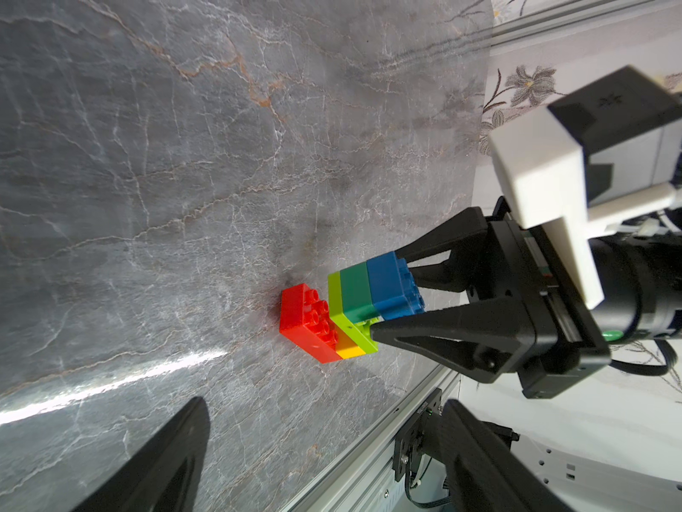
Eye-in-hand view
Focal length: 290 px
### Tell me whether the spot at pixel (542,166) is closer to the camera than the spot at pixel (224,340).
yep

### depth of the spot at pixel (347,485)
approximately 32.0 centimetres

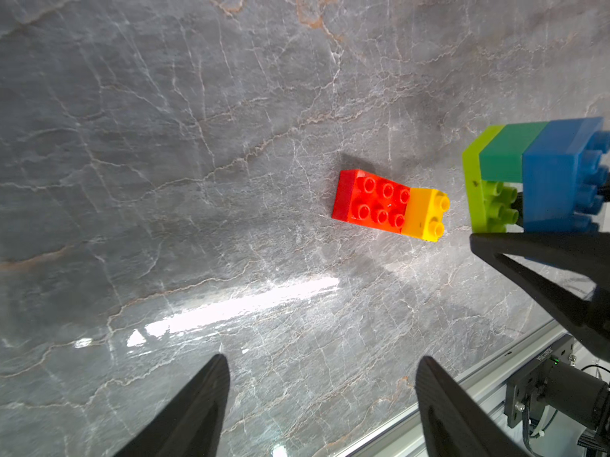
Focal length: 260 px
### Tell me whether the spot at pixel (503,140) is closer to the camera than the spot at pixel (393,411).
yep

### depth of the spot at pixel (390,373)
approximately 22.2 centimetres

